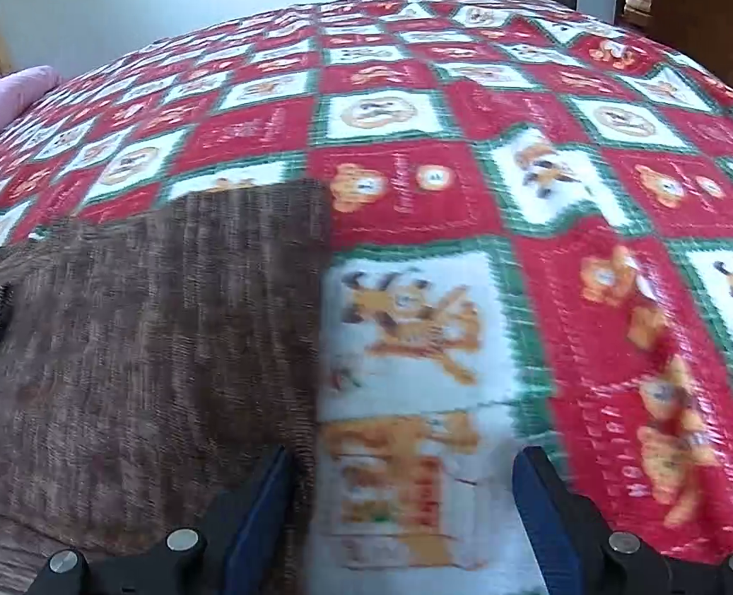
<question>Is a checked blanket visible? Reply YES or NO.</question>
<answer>YES.</answer>
